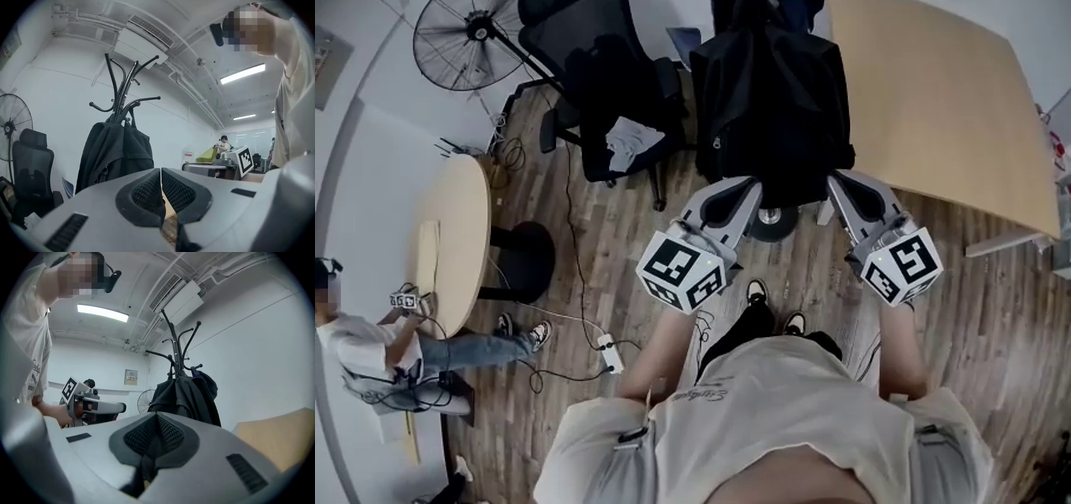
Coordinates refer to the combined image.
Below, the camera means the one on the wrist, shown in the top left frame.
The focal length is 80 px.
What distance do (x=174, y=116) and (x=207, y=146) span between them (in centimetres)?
266.0

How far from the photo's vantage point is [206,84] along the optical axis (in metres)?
2.514

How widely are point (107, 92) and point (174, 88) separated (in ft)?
6.003

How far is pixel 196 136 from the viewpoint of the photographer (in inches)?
106.64

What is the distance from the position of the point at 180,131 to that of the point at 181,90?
1377 mm

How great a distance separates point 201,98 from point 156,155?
2.081 meters

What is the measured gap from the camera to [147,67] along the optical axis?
4.872 feet

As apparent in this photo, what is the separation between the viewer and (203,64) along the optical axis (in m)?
1.171

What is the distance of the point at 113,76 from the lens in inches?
10.10

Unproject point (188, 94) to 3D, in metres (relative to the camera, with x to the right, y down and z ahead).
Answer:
(0.906, -0.907, 2.076)

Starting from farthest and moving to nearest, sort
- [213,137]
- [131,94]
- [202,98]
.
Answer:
[213,137] > [202,98] > [131,94]

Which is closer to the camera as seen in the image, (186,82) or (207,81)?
(186,82)

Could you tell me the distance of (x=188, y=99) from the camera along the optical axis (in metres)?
2.677

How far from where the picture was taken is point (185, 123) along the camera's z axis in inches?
92.22

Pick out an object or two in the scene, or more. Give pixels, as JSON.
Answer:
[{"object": "backpack", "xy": [116, 155]}]

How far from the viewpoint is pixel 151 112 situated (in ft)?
5.383

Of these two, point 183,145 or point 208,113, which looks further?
point 208,113

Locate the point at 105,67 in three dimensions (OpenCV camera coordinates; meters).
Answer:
(-0.967, -1.095, 1.111)
